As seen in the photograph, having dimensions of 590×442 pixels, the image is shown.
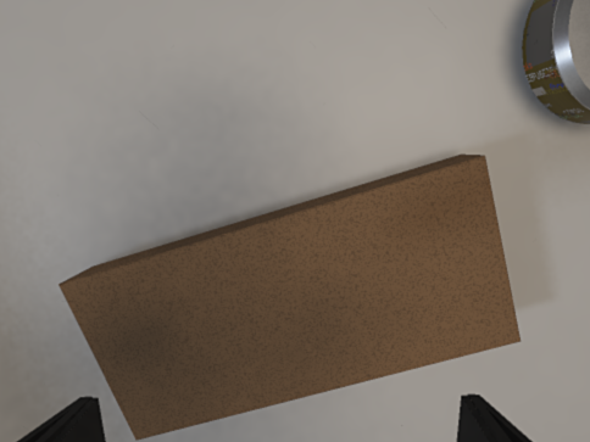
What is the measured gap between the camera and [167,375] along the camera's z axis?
0.681ft

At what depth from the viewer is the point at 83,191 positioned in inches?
8.83

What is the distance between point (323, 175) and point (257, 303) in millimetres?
80

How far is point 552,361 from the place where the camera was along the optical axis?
0.227 m

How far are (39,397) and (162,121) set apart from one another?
8.05 inches

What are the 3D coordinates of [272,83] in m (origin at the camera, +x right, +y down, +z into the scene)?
(-0.012, -0.074, 0.206)

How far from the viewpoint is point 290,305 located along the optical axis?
19.5 centimetres

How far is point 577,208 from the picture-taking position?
0.683 feet

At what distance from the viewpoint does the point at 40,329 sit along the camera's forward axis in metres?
0.243

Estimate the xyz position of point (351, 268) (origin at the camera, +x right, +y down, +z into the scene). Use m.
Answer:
(0.029, 0.025, 0.189)

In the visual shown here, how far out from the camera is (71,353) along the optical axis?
24.6 cm

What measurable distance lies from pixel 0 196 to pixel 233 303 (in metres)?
0.154

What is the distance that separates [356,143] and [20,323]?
0.239 metres

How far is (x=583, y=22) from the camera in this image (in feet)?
0.524
